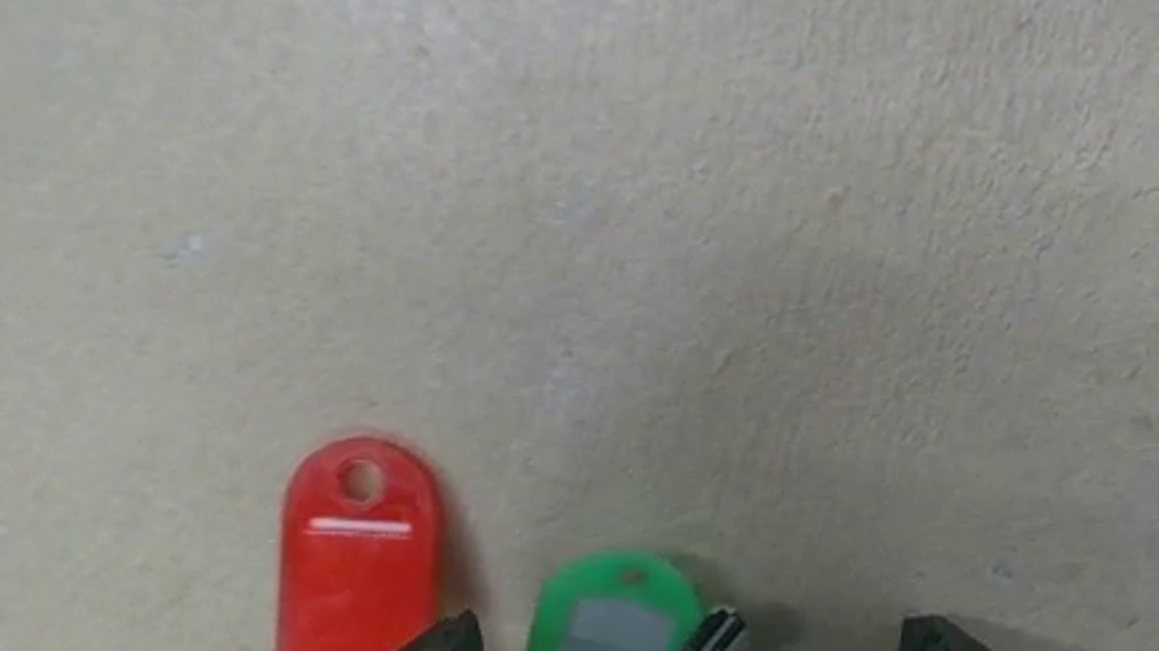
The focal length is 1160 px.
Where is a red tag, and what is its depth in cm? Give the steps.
Location: (360, 530)
Endpoints: (279, 577), (436, 583)
Apparent size = √((436 - 279)² + (583 - 577)²) = 157 px
Actual size ≈ 2.2 cm
Distance from the camera = focal length × actual size / apparent size = 1160 × 2.2 / 157 = 16.3 cm
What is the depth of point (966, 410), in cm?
14.2
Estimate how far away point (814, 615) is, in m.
0.155
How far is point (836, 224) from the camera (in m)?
0.138
